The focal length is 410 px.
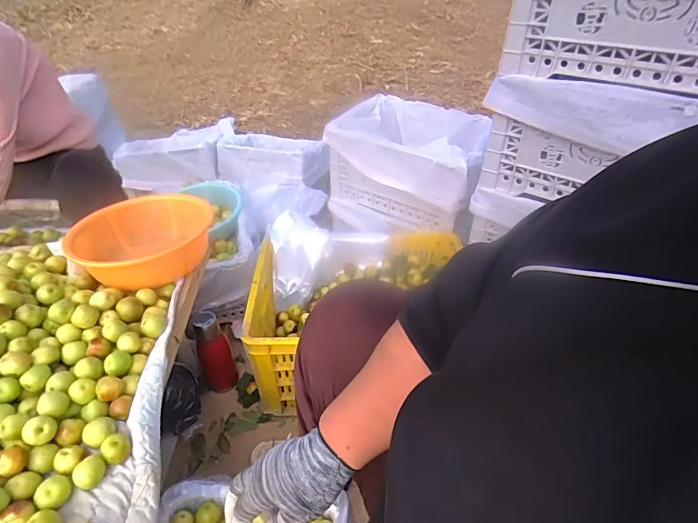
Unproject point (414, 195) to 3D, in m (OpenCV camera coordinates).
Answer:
(0.180, -0.181, 1.131)

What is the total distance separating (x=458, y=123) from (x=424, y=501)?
44.53 inches

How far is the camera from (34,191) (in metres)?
1.227

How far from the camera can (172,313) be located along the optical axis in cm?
73.5

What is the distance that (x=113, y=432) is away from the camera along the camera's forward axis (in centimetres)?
57.5

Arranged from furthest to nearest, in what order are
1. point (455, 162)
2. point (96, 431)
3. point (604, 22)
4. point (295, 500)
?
point (455, 162), point (604, 22), point (96, 431), point (295, 500)

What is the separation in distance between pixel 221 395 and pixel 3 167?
0.765 m

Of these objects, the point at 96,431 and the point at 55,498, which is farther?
the point at 96,431

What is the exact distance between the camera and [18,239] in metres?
1.158

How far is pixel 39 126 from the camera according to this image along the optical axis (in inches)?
44.92

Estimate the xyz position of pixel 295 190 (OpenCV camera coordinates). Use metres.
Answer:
(-0.203, -0.270, 1.562)

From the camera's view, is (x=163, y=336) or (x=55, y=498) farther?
(x=163, y=336)

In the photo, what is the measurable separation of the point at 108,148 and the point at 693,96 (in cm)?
258.1

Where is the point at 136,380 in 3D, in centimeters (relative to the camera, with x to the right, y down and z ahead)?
(-32.6, 18.3, 63.8)

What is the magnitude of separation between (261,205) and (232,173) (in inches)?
20.03

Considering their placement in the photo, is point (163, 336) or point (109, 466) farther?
point (163, 336)

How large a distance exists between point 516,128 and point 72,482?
90.7 centimetres

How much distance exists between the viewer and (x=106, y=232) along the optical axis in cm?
88.3

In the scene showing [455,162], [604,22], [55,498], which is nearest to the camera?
[55,498]

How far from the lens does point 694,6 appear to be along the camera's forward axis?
56.5 cm

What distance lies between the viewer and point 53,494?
0.503 metres

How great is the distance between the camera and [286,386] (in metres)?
0.955

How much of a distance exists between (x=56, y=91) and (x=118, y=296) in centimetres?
83.0
